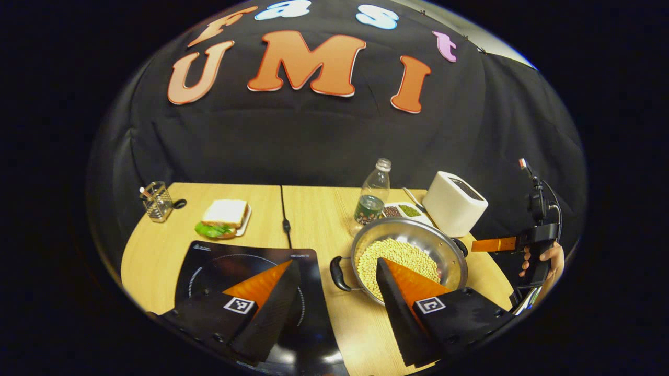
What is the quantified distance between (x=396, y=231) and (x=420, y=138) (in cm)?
46.0

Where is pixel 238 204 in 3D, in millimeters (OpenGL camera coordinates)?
(-263, -50, -404)

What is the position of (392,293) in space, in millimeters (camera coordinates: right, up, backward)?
(39, -79, -86)

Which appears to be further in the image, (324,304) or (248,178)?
(248,178)

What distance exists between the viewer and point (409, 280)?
98mm

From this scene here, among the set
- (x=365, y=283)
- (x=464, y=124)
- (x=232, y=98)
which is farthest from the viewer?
(x=464, y=124)

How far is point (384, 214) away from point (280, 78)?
0.593 metres

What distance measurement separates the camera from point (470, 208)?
1.157ft

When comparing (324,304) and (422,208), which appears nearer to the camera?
(324,304)

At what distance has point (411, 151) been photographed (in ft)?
2.063

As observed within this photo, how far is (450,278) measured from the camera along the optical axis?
24.3 centimetres

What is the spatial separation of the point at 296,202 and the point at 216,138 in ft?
1.331

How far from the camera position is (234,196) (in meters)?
0.492

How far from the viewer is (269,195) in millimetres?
526

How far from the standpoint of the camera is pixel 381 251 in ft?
1.124

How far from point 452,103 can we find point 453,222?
0.562 metres

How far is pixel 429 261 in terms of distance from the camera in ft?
1.049

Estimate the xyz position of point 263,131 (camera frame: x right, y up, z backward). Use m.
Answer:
(-0.243, 0.221, -0.509)

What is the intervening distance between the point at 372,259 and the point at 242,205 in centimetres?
36.1

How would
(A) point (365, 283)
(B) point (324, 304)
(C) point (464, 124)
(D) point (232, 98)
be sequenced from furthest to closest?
(C) point (464, 124) > (D) point (232, 98) > (A) point (365, 283) > (B) point (324, 304)

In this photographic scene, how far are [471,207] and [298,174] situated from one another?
0.630 m

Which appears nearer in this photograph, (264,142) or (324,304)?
(324,304)

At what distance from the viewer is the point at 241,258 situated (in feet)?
0.804
